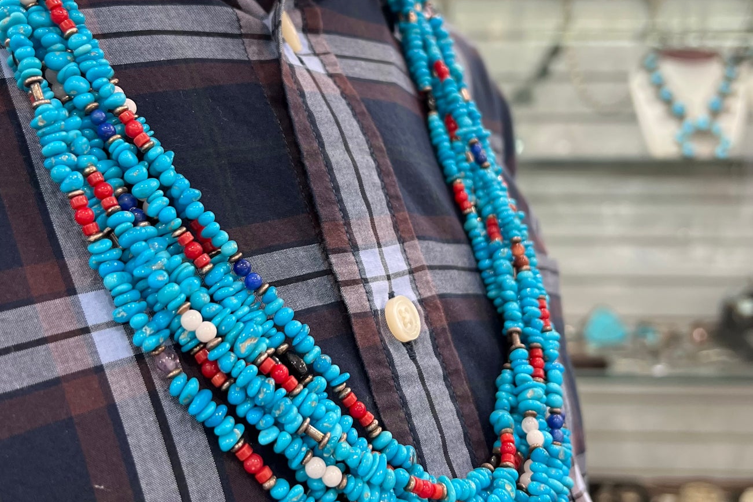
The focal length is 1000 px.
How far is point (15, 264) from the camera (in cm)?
53.5
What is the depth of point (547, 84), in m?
1.519
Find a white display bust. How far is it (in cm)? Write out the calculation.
Location: (694, 95)
Endpoints: (634, 103), (746, 101)
Size in the image = sqrt((746 - 634)**2 + (103 - 101)**2) = 112 px
True size ~ 16.0 cm
Depth = focal length * true size / size in the image = 1000 * 16.0 / 112 = 142.9 cm
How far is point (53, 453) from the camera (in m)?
0.518
